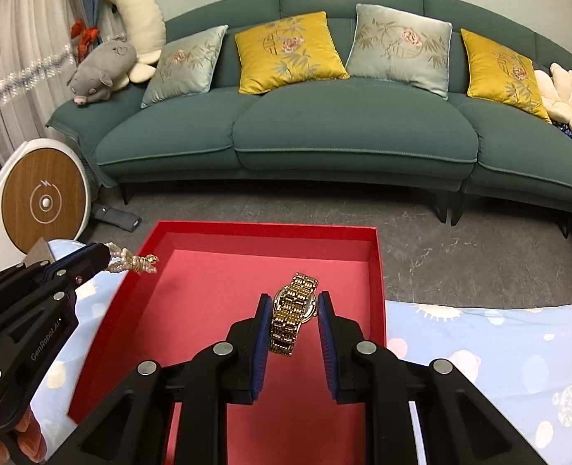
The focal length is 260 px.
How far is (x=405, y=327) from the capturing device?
0.652 ft

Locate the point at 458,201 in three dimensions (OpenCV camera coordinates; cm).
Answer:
(59.2, -10.7, 73.0)

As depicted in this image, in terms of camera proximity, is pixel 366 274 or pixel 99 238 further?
pixel 99 238

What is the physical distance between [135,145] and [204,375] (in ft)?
3.14

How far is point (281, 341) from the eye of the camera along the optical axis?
11.3 cm

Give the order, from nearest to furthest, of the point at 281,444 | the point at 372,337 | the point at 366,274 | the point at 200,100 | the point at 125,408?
the point at 125,408, the point at 281,444, the point at 372,337, the point at 366,274, the point at 200,100

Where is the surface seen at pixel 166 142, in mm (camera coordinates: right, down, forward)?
(-399, -297, 741)

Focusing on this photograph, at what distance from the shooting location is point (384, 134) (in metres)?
0.58

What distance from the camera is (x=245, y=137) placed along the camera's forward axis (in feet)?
2.23

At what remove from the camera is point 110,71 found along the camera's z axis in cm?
75.9

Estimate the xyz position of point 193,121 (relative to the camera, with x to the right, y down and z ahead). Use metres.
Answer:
(-0.302, -0.360, 0.735)

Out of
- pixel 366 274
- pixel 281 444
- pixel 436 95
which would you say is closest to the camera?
pixel 281 444

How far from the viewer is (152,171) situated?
819 millimetres

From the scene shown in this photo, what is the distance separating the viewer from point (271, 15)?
35.68 inches

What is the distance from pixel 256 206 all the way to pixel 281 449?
2.905ft

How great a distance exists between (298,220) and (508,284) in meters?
0.77

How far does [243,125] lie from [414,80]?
0.65 metres

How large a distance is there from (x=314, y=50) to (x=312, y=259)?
0.90 m

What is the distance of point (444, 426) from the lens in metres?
0.04

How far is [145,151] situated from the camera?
0.77m

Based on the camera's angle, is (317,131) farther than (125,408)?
Yes

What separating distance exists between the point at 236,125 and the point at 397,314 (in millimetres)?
664

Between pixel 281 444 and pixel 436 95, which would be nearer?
pixel 281 444
